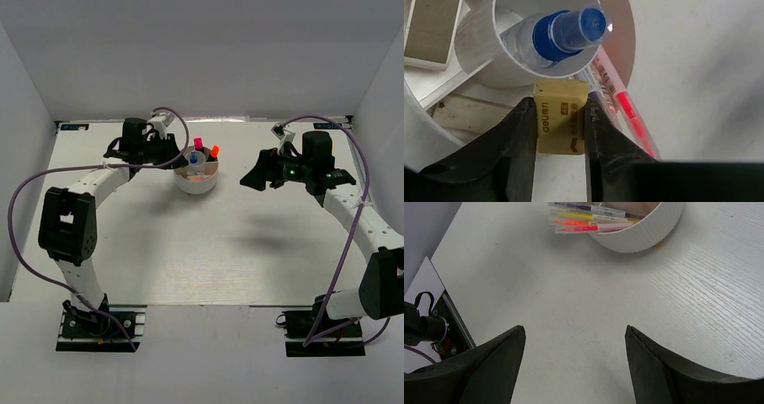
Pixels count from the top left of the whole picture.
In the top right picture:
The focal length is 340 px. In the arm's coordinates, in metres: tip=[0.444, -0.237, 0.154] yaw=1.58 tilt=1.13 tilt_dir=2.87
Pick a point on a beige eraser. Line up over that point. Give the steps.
Beige eraser: at (560, 116)
Where the gripper would land: (561, 107)
Gap right in the picture ≈ -0.004 m
Gap up in the picture ≈ -0.004 m
Picture right, in the arm's axes = (cos(yaw), sin(yaw)) = (cos(1.58), sin(1.58)) = (-0.009, 1.000)
Picture up, in the arm's axes = (-sin(yaw), cos(yaw)) = (-1.000, -0.009)
Move = gap right × picture right + gap up × picture up = -0.004 × (-0.009, 1.000) + (-0.004) × (-1.000, -0.009) = (0.004, -0.004) m
Goal = tip + move = (0.444, -0.237) + (0.004, -0.004) = (0.448, -0.241) m
Distance to move = √(0.004² + (-0.004)²) = 0.006 m
Lined up to begin with (within 0.02 m)? 0.006 < 0.02, so yes
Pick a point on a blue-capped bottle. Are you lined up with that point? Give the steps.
Blue-capped bottle: at (563, 32)
Where the gripper would land: (561, 107)
Gap right in the picture ≈ -0.003 m
Gap up in the picture ≈ 0.032 m
Picture right, in the arm's axes = (cos(yaw), sin(yaw)) = (cos(1.58), sin(1.58)) = (-0.009, 1.000)
Picture up, in the arm's axes = (-sin(yaw), cos(yaw)) = (-1.000, -0.009)
Move = gap right × picture right + gap up × picture up = -0.003 × (-0.009, 1.000) + 0.032 × (-1.000, -0.009) = (-0.032, -0.003) m
Goal = tip + move = (0.444, -0.237) + (-0.032, -0.003) = (0.412, -0.240) m
Distance to move = √((-0.032)² + (-0.003)²) = 0.032 m
Lined up (within 0.02 m)? 0.032 ≥ 0.02, so no
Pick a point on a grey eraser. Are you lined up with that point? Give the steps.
Grey eraser: at (434, 13)
Where the gripper would land: (561, 107)
Gap right in the picture ≈ -0.046 m
Gap up in the picture ≈ 0.056 m
Picture right, in the arm's axes = (cos(yaw), sin(yaw)) = (cos(1.58), sin(1.58)) = (-0.009, 1.000)
Picture up, in the arm's axes = (-sin(yaw), cos(yaw)) = (-1.000, -0.009)
Move = gap right × picture right + gap up × picture up = -0.046 × (-0.009, 1.000) + 0.056 × (-1.000, -0.009) = (-0.056, -0.047) m
Goal = tip + move = (0.444, -0.237) + (-0.056, -0.047) = (0.388, -0.284) m
Distance to move = √((-0.056)² + (-0.047)²) = 0.073 m
Lined up (within 0.02 m)? 0.073 ≥ 0.02, so no
